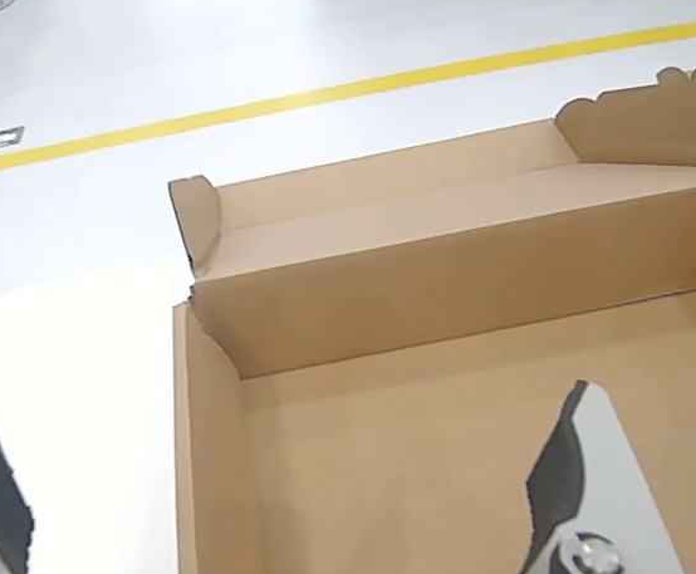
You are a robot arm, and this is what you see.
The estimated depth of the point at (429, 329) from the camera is 353 mm.
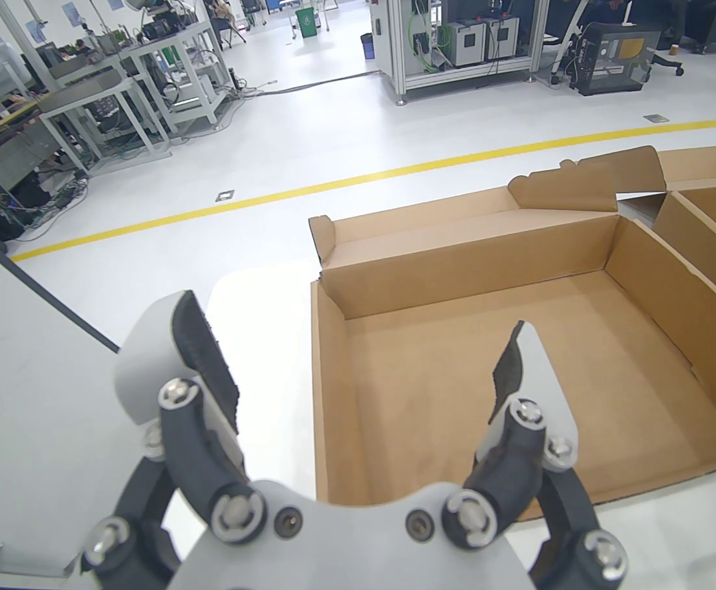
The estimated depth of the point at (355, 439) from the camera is 244 mm.
